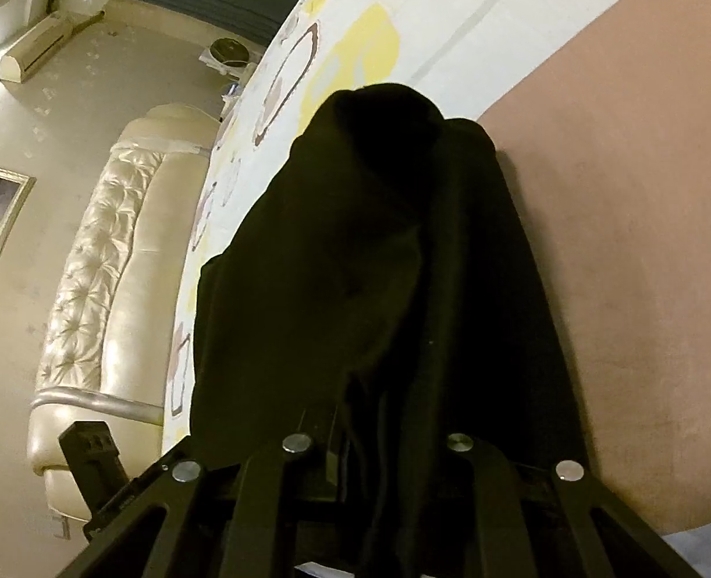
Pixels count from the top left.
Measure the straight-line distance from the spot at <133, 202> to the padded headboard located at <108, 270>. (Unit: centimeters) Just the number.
35.9

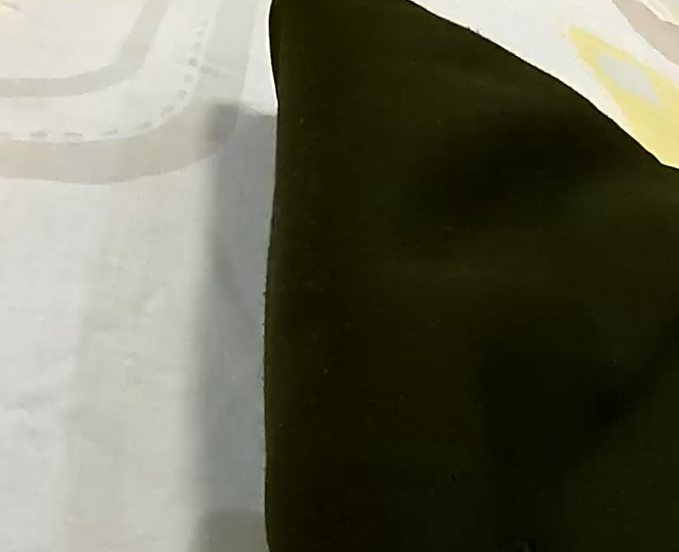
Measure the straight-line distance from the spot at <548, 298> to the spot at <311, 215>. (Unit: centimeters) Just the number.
6.2

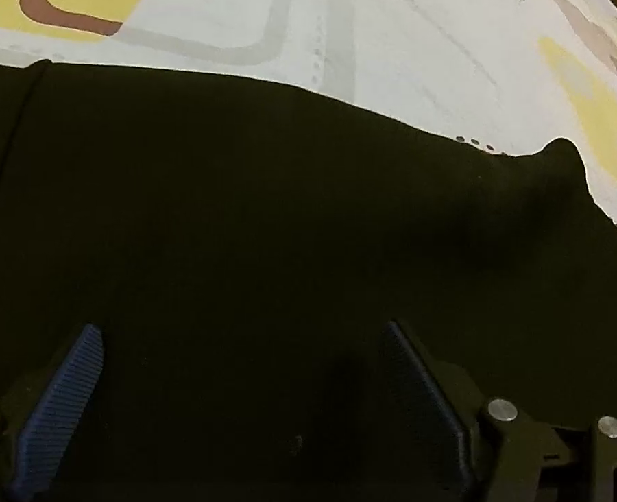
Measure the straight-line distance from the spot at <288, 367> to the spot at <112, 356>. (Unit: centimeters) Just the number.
5.1

